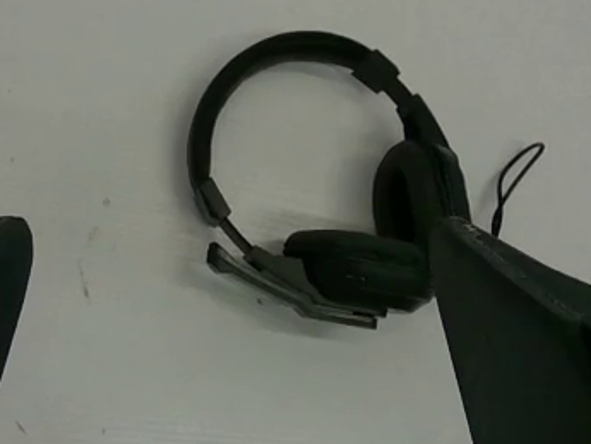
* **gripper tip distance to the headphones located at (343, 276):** 23.6 centimeters
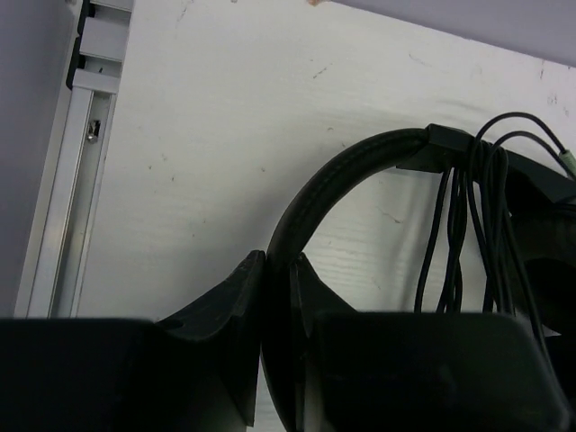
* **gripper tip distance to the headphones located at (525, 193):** 12.0 centimeters
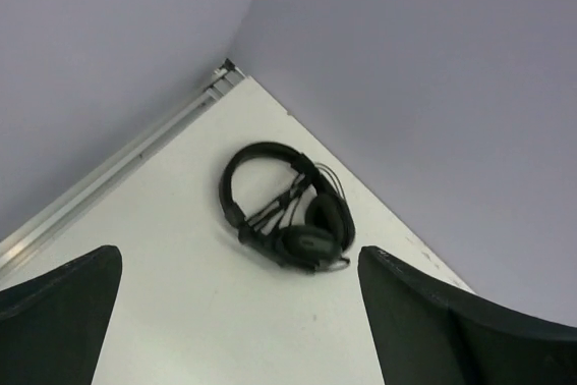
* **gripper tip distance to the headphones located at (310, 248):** 36.2 centimeters
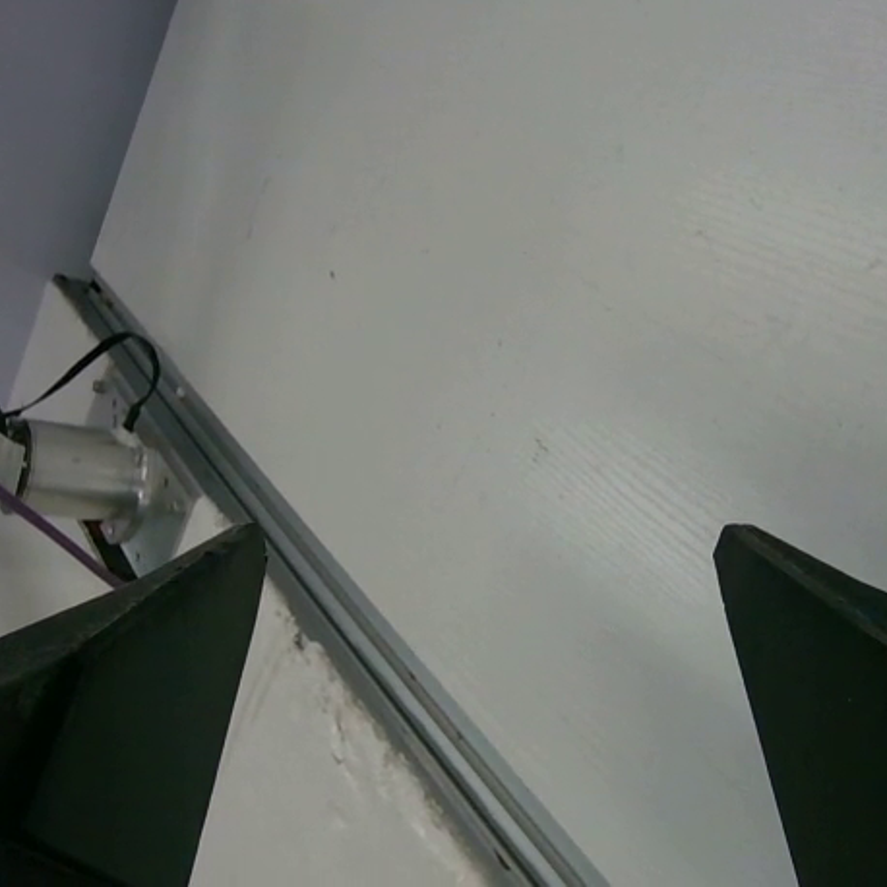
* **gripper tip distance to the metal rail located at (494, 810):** 20.3 centimeters
